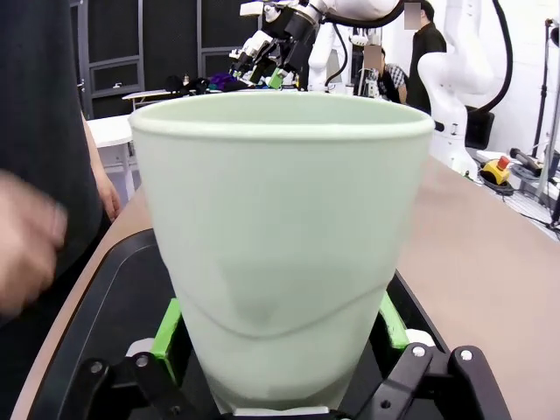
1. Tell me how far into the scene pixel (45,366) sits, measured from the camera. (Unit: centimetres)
Roughly 15.4 cm.
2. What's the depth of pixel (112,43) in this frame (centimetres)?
Roughly 361.7 cm.
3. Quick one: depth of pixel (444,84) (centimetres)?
Around 75.4 cm.
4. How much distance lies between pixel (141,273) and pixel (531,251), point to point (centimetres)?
Just about 43.3 cm.
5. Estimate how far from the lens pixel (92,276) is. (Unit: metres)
Roughly 0.248 m.
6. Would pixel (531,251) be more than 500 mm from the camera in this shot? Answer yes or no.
No.
